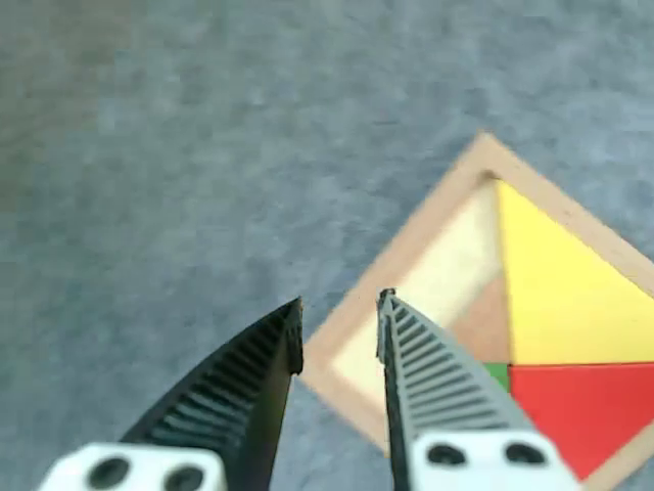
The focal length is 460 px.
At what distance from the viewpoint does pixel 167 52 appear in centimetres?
18.8

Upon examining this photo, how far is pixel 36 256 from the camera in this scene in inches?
8.55

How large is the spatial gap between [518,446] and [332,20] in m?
0.155

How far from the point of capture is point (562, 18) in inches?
6.18

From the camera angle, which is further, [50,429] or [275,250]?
[50,429]

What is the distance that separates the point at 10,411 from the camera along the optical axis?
23.5cm

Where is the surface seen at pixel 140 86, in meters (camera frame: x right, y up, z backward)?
(-0.077, 0.067, -0.193)

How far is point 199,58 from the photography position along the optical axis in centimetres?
18.6

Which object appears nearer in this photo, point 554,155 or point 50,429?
point 554,155

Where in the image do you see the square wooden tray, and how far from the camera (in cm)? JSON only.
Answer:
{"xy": [409, 247], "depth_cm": 17.9}

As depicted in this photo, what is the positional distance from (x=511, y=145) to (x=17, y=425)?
26.7 centimetres

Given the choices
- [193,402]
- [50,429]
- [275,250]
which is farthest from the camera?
[50,429]

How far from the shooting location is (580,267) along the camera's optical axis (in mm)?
162

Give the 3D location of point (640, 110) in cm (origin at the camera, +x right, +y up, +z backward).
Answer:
(10.7, 4.6, -15.7)

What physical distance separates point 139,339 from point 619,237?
20.0 cm

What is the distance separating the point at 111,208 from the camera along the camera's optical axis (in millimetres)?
205

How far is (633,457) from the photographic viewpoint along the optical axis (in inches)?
6.66

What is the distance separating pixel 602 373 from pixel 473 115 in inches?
4.09
